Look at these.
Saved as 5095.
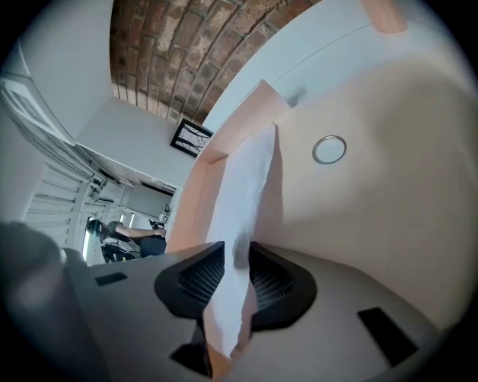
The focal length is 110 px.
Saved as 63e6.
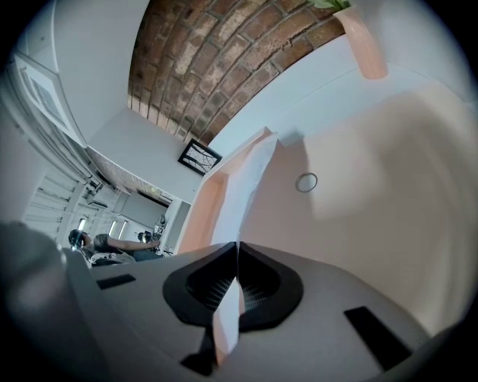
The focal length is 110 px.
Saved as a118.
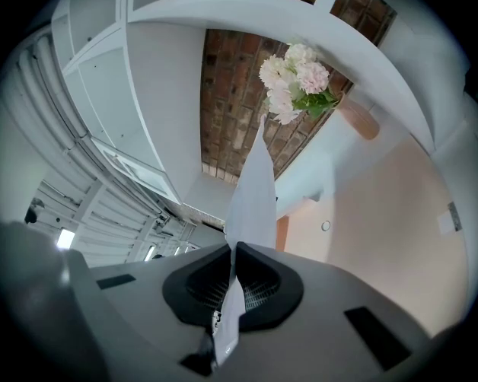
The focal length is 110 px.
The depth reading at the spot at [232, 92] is 356 millimeters.
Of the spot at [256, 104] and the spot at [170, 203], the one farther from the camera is the spot at [170, 203].
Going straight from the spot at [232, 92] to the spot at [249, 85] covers 67 millimeters.
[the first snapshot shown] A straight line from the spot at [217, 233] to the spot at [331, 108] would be 203 millimeters long.
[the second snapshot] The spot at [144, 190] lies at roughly 1745 millimeters from the camera.
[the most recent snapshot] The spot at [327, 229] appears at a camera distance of 250 millimeters.
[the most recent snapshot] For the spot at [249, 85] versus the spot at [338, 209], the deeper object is the spot at [249, 85].
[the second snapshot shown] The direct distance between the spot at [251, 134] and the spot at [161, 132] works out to 392 millimeters.
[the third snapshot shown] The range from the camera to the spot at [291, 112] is 167 millimeters.
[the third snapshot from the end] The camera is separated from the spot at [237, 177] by 165 millimeters.
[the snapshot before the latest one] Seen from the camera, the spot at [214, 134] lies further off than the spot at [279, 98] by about 258 millimeters.
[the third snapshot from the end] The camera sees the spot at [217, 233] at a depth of 155 millimeters.
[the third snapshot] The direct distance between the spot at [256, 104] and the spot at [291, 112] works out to 280 millimeters.
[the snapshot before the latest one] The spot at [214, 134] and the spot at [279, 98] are 341 millimeters apart.
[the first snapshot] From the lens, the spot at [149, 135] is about 344 millimeters away.
